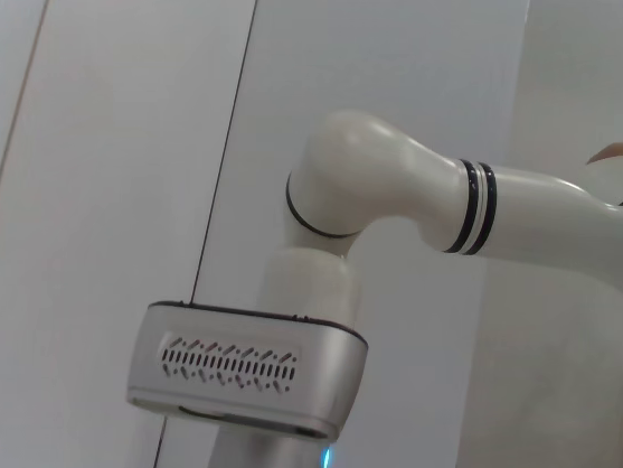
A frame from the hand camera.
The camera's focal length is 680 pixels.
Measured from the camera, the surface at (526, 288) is 179.3 cm away.
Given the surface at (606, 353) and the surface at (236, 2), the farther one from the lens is the surface at (606, 353).
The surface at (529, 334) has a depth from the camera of 177.1 cm.
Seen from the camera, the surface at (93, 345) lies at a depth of 75.8 cm.
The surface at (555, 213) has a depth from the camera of 47.3 cm.
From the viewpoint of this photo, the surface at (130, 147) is 77.5 cm away.
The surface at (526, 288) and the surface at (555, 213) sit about 138.7 cm from each other.
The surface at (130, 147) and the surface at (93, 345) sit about 22.5 cm from each other.
